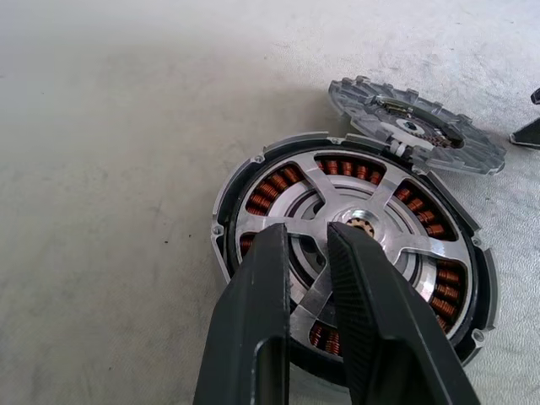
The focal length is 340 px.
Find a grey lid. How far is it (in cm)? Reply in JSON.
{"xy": [430, 135], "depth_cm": 15.8}
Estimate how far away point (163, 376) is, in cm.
9.8
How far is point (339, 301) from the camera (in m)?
0.079
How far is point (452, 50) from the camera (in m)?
0.246
